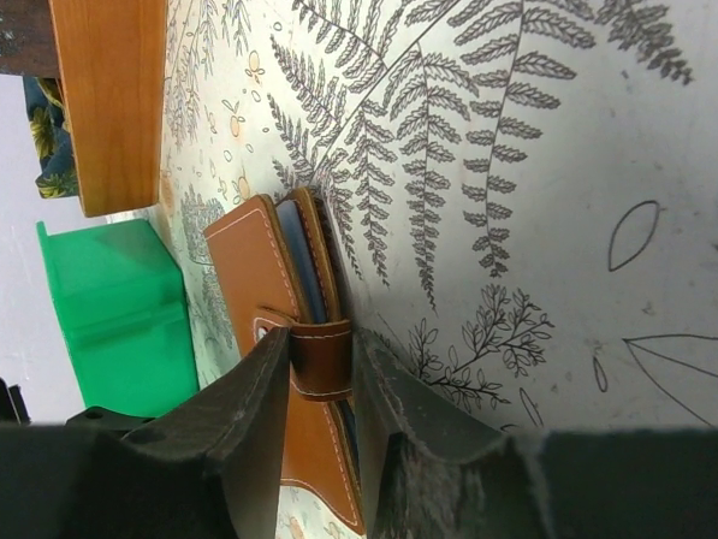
Please report the distance between the lens and pixel 290,76. [millimetres]
=> 153 mm
Please report the distance between the lens and pixel 611,182. [millimetres]
=> 79 mm
Please report the distance between the lens and pixel 589,422. [millimetres]
=> 93 mm
Please report the distance between the lens and pixel 540,244. [millimetres]
=> 92 mm
Please report the distance between the lens and pixel 592,331. [millimetres]
=> 88 mm
Please report the distance between the lens and pixel 147,132. [millimetres]
=> 294 mm
